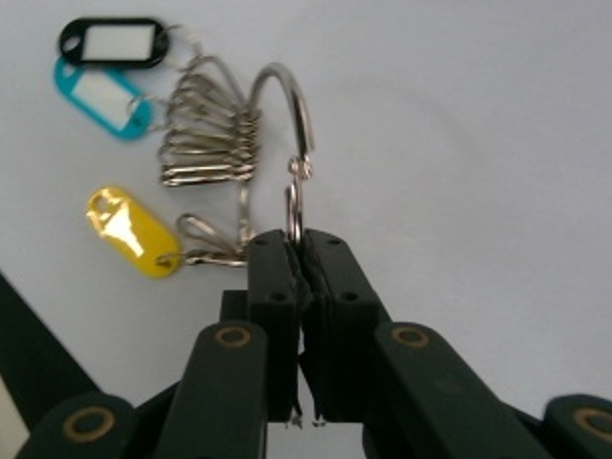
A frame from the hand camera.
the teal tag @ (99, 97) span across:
2.3 cm
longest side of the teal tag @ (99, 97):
4.7 cm
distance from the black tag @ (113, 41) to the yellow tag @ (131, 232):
7.8 cm
